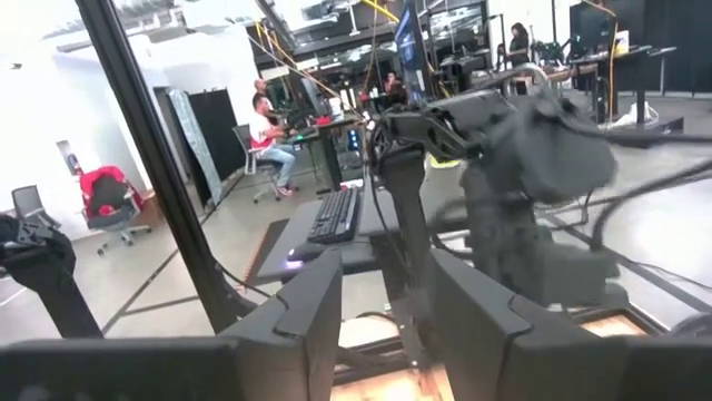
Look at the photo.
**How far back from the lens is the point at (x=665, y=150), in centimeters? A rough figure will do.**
356

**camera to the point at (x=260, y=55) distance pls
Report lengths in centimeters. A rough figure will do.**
549

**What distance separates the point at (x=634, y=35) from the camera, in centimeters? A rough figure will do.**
385

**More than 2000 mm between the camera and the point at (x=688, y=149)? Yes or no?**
yes

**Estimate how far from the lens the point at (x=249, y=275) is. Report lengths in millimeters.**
3131

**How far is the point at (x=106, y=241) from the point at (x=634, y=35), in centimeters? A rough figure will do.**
692

